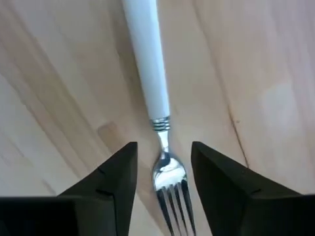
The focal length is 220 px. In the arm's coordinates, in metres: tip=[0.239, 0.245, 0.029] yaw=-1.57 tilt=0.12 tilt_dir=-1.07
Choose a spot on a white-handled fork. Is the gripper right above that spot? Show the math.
White-handled fork: pixel (149, 73)
Going straight down, the gripper lands at: (161, 133)
Gap right in the picture ≈ -0.008 m
Gap up in the picture ≈ 0.038 m
Picture right, in the arm's axes = (cos(yaw), sin(yaw)) = (cos(-1.57), sin(-1.57)) = (0.001, -1.000)
Picture up, in the arm's axes = (-sin(yaw), cos(yaw)) = (1.000, 0.001)
Move = gap right · picture right + gap up · picture up = -0.008 · (0.001, -1.000) + 0.038 · (1.000, 0.001) = (0.038, 0.008) m
Target = tip + move = (0.239, 0.245) + (0.038, 0.008) = (0.277, 0.253) m
Distance to move = √(0.038² + 0.008²) = 0.039 m
Lined up (within 0.02 m)? 0.039 ≥ 0.02, so no
